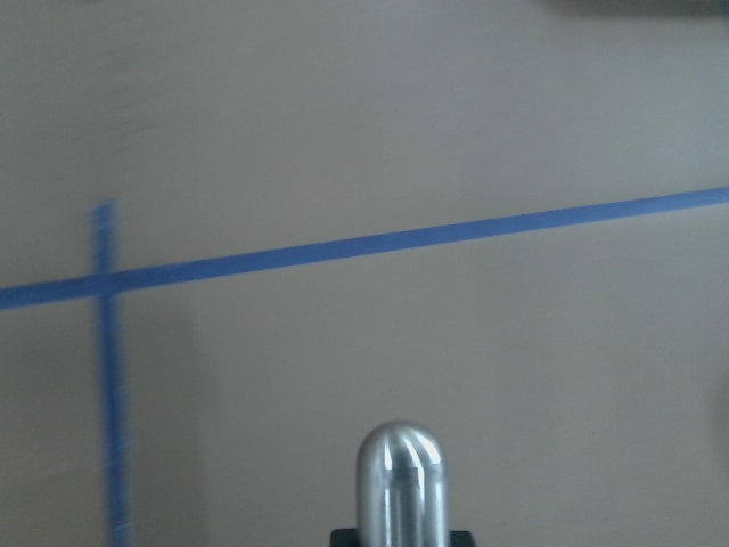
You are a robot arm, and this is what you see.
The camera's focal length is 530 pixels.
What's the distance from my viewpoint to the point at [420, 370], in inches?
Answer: ~11.4 in
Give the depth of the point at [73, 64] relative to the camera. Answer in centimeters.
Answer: ~27.4 cm
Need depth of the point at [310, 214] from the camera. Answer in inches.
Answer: ~11.4 in
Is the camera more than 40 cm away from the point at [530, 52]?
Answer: No
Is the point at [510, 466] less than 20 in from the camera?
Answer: Yes
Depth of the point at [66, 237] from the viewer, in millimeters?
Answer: ~261 mm
